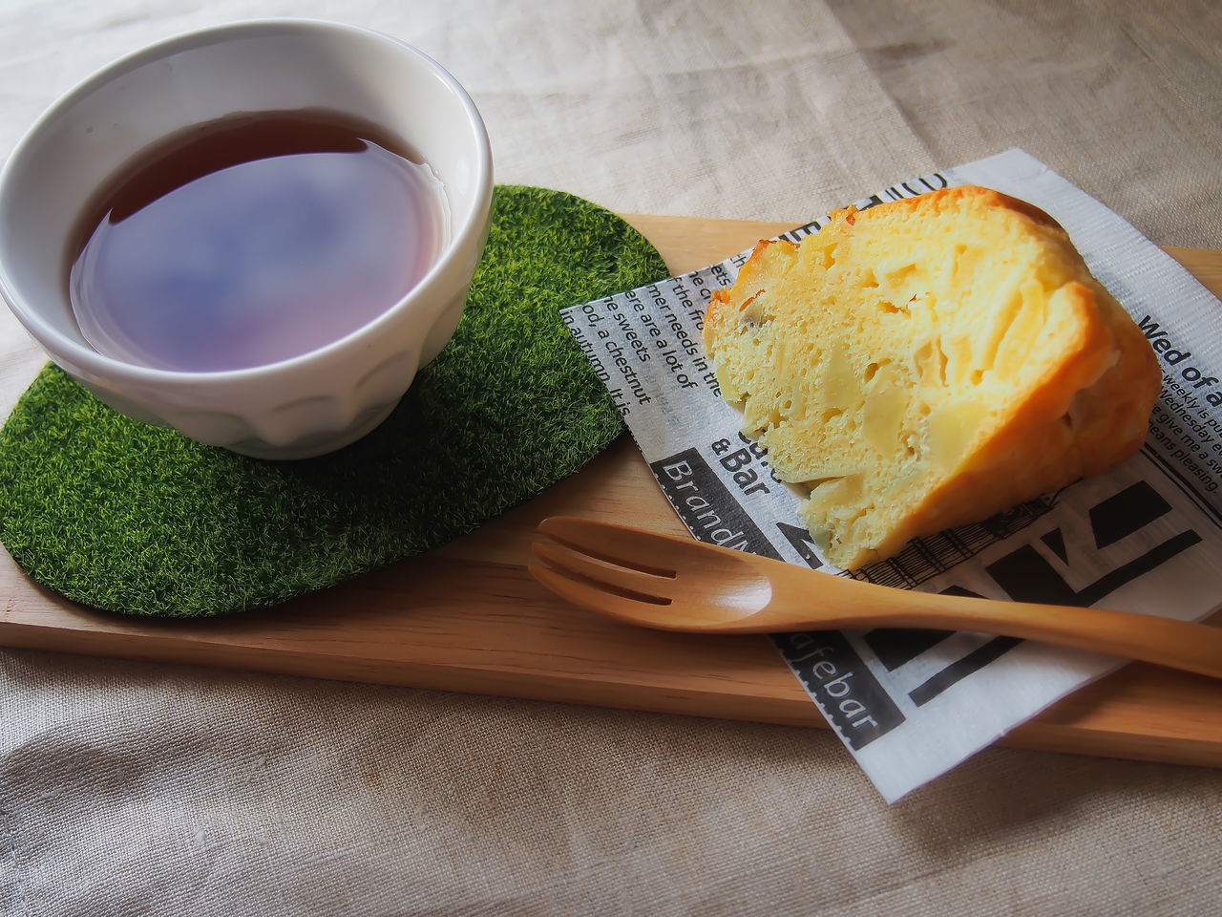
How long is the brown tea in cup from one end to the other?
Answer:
7.8 cm
